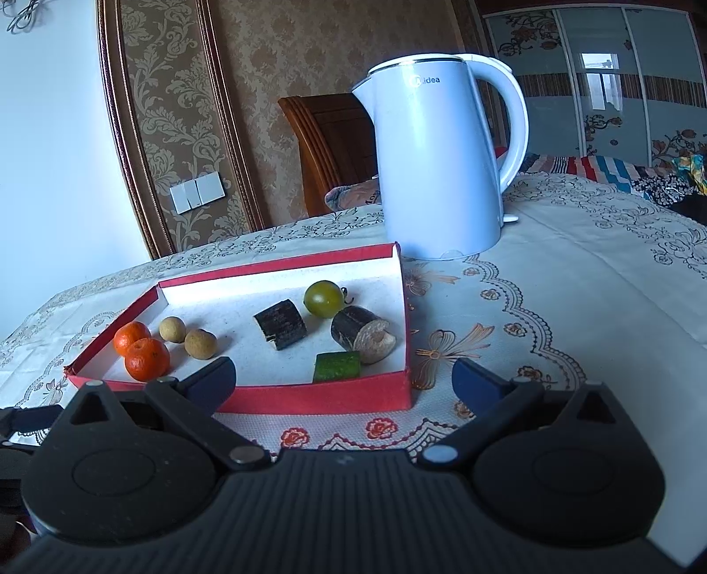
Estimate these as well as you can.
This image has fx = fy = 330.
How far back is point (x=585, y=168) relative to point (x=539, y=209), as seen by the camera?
1.033 meters
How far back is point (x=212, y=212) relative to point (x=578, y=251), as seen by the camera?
0.724 meters
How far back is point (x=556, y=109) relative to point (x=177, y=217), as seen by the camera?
1.562 meters
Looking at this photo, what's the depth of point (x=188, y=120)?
0.900 meters
